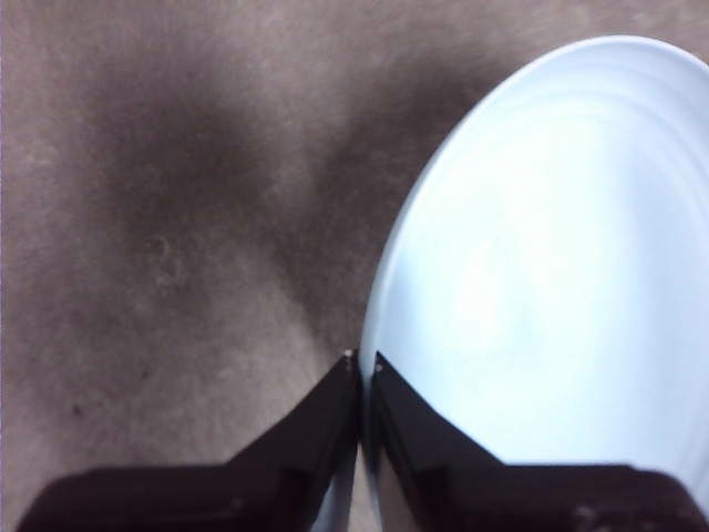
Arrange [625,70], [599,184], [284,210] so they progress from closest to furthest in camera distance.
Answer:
[625,70] → [599,184] → [284,210]

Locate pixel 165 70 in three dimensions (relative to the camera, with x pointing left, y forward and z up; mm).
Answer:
(92, 237, 92)

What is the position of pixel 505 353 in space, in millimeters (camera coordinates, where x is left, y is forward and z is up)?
(-50, 176, -30)

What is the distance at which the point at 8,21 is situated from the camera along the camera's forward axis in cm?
22.5

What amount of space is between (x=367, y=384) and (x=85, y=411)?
6.01 inches

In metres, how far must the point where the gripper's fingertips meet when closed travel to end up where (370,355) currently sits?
0.016

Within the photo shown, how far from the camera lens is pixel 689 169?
0.633 feet

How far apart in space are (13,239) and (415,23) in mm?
218

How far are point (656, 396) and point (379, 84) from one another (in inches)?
7.43

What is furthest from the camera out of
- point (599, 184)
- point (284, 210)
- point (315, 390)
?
point (284, 210)

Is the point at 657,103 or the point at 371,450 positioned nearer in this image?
the point at 371,450

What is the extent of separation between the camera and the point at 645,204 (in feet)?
0.632

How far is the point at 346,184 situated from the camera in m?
0.244

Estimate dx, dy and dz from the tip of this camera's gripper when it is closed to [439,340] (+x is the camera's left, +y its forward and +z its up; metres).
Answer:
(-0.025, 0.030, 0.003)

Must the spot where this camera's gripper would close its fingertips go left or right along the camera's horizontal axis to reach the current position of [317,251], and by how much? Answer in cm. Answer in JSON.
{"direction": "left", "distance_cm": 2.1}

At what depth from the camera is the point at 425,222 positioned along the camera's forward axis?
0.498 ft

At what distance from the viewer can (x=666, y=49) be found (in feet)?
0.512

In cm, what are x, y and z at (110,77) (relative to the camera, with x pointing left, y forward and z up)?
(11.6, 23.1, 8.7)

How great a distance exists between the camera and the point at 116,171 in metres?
0.225

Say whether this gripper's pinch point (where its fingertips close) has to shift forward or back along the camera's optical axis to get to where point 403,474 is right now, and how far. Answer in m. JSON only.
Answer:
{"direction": "back", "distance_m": 0.053}

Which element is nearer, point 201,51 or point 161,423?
point 161,423

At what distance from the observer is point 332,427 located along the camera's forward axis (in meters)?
0.091

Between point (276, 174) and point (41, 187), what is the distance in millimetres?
100

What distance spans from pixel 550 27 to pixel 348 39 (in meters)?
0.119

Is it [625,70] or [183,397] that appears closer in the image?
[625,70]

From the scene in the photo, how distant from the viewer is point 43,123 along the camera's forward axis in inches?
8.75

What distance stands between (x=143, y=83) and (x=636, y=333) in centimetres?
23.9
